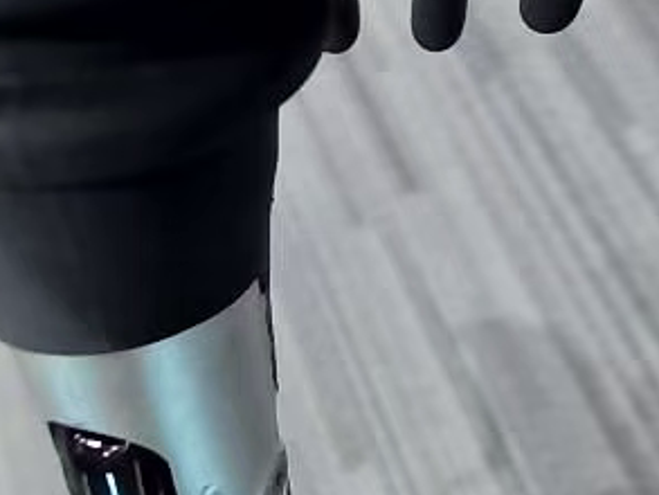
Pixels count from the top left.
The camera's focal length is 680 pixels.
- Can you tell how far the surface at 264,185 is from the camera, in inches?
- 2.9 inches
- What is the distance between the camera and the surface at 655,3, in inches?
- 25.2 inches
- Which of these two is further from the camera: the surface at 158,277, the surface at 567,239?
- the surface at 567,239
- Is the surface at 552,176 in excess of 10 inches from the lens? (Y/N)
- Y
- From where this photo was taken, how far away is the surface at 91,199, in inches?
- 2.4 inches
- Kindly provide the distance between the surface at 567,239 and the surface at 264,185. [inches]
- 23.4 inches
